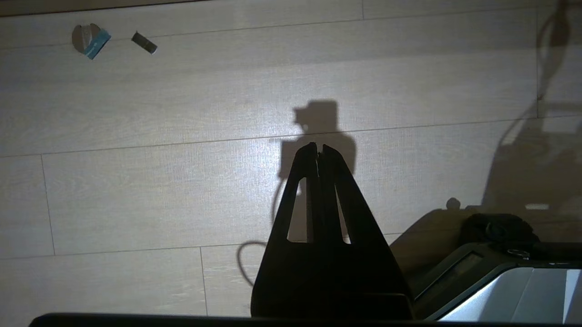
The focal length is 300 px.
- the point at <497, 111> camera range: 0.533 m
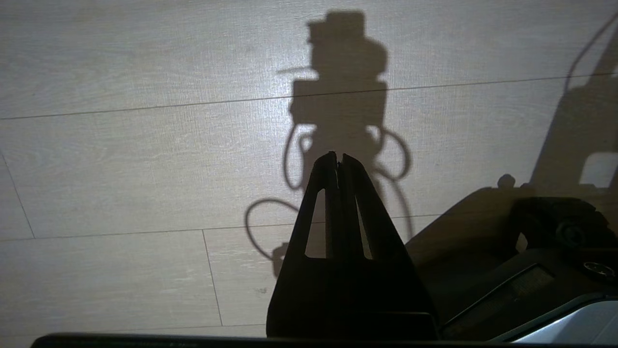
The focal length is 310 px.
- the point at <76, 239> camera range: 0.520 m
